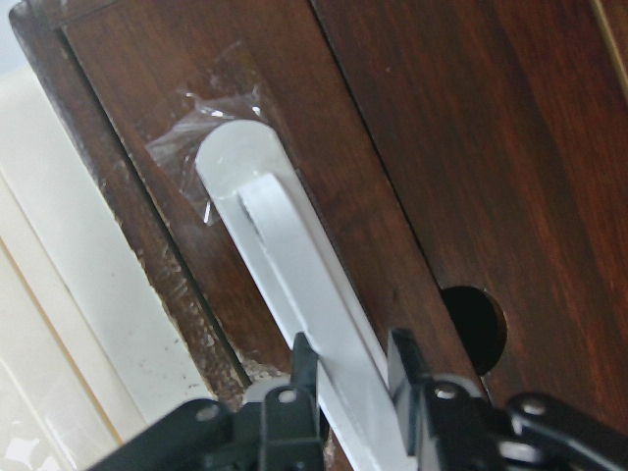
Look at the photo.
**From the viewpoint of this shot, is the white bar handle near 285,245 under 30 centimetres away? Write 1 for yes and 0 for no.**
1

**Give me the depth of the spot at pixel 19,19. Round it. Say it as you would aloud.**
Fourteen centimetres.

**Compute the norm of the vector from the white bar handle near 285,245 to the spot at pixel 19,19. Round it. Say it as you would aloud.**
Eleven centimetres.

